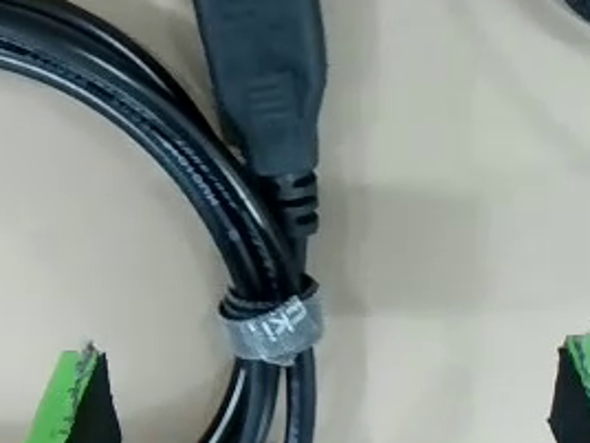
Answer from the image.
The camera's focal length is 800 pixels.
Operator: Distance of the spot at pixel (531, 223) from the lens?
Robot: approx. 171 mm
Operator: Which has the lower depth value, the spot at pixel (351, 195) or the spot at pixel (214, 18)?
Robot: the spot at pixel (214, 18)
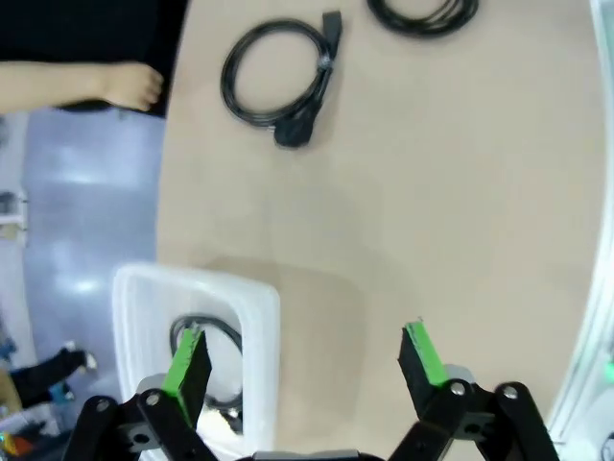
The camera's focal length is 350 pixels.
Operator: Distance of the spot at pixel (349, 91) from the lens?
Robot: approx. 385 mm
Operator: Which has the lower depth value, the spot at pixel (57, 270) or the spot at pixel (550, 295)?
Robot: the spot at pixel (550, 295)
